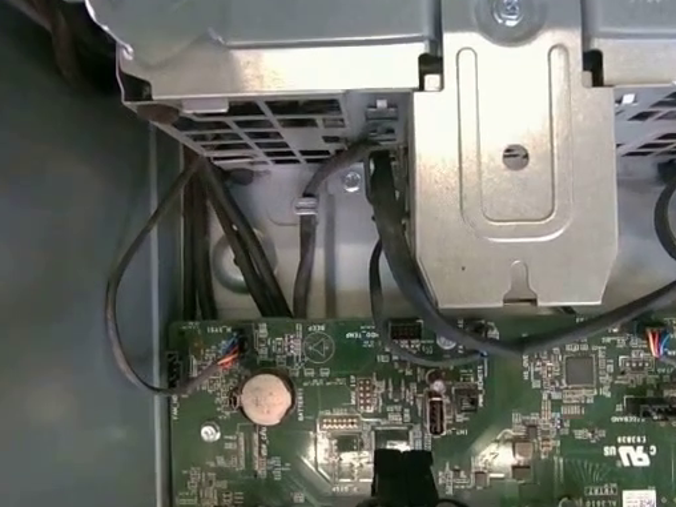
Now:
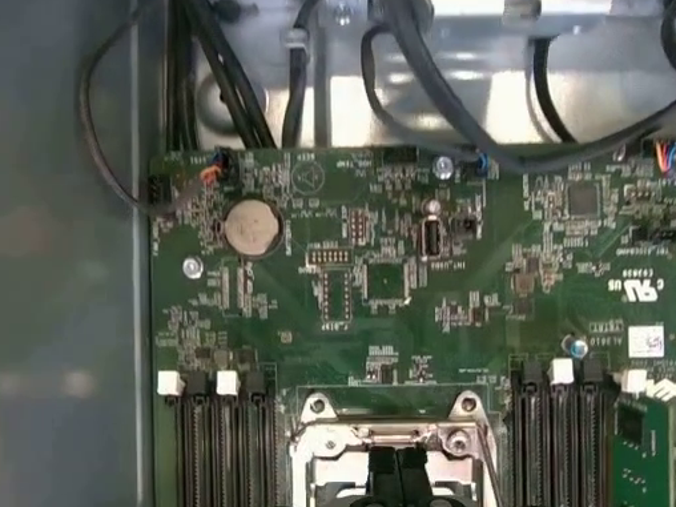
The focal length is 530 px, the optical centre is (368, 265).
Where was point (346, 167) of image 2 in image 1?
[355, 338]
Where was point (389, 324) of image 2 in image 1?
hidden
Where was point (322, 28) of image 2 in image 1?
[331, 195]
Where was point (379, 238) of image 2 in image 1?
[386, 406]
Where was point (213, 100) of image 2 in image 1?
[227, 262]
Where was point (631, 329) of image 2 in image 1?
[625, 492]
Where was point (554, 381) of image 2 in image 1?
out of view
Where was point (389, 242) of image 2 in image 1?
[395, 410]
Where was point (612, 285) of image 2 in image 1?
[607, 451]
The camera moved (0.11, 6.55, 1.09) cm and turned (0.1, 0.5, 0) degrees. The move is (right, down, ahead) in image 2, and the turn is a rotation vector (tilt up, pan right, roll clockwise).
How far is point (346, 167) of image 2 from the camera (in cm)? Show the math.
In image 1: (355, 338)
Lens distortion: small
Without the rotation = (355, 338) rotated by (-0.1, -0.5, 0) degrees = (350, 339)
Disparity in y = 339 - 167 = 172 px
Pixels from centre = 339 - 265 = 74 px
Depth = (focal length × move down - pixels from centre × move ahead) / disparity = (530 × 6.55 - 74 × 1.09) / 172 = (3471.5 - 80.66) / 172 = 3390.84 / 172 = 19.7 cm
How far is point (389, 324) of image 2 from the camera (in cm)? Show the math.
In image 1: hidden, so can't triangulate
Depth by eye ≈ 19.6 cm
